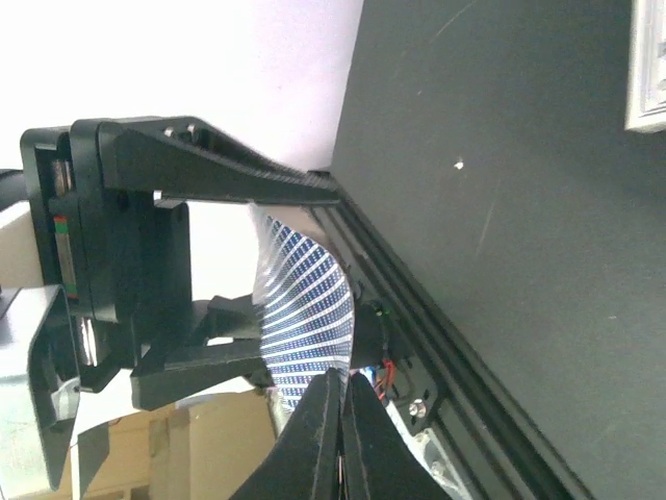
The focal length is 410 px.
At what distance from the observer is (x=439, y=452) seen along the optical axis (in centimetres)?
34.0

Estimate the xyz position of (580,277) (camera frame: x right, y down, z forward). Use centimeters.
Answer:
(13.9, 1.4, 22.3)

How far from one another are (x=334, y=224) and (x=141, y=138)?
415 millimetres

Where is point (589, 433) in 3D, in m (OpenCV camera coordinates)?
(0.142, 0.099, 0.220)

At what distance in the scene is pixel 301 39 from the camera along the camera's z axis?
1.685ft

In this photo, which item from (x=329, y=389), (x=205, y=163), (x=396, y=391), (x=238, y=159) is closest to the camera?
(x=329, y=389)

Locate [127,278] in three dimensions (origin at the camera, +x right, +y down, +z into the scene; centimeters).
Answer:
(-7.4, 1.0, 14.9)

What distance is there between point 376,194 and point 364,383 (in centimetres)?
37.1

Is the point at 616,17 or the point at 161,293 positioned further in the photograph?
the point at 616,17

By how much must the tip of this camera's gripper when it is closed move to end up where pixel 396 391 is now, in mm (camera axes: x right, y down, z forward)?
(62, 99, 290)

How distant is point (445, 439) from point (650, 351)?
0.187 meters

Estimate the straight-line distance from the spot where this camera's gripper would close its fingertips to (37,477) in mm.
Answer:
78

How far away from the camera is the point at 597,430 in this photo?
215 millimetres

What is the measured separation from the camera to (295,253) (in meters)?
0.127

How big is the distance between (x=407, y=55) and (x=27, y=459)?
0.391 m

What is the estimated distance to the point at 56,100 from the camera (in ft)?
1.573

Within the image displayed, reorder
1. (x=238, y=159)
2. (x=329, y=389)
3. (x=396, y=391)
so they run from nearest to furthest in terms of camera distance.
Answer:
1. (x=329, y=389)
2. (x=238, y=159)
3. (x=396, y=391)

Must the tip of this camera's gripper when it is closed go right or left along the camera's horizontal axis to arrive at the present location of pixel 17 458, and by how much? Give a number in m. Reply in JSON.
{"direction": "left", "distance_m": 0.077}

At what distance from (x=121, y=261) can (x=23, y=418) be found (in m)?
0.062

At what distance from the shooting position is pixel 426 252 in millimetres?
358

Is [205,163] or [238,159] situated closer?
[205,163]

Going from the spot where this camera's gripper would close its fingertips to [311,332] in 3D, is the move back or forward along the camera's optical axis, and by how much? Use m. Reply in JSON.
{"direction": "forward", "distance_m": 0.025}

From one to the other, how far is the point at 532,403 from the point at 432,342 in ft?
0.335

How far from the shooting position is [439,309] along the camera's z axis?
34.1 cm

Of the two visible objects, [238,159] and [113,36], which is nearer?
[238,159]

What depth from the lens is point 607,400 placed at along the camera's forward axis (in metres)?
0.210

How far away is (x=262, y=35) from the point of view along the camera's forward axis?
0.500 metres
